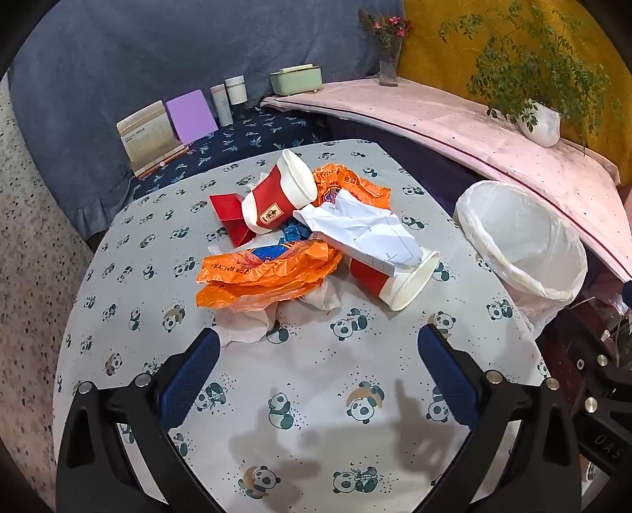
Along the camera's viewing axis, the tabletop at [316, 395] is 18.1 cm out.
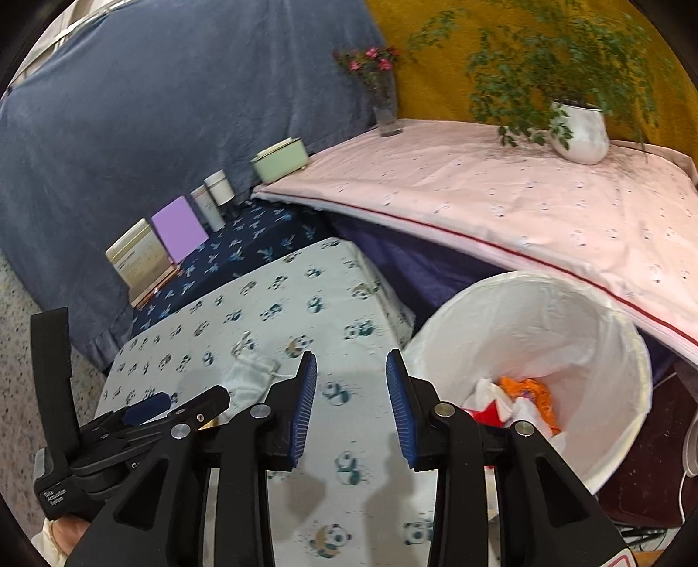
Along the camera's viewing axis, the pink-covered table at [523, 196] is 35.2 cm out.
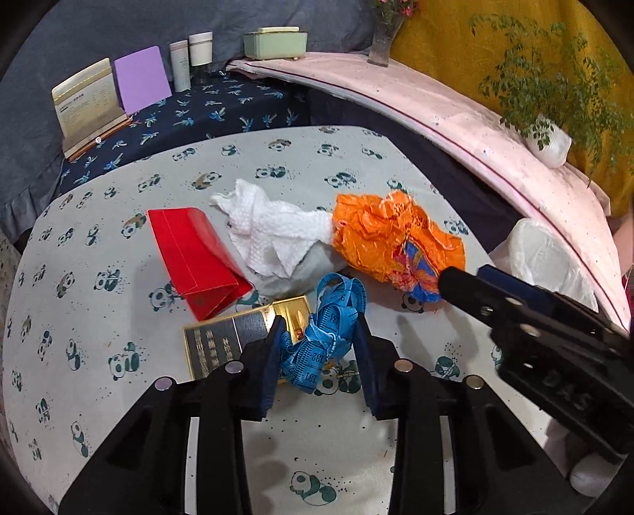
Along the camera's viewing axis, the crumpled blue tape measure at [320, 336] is 11.4 cm out.
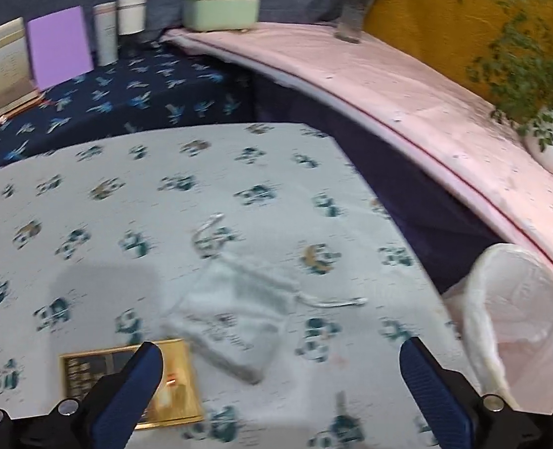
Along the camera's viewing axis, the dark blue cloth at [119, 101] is 50.9 cm out.
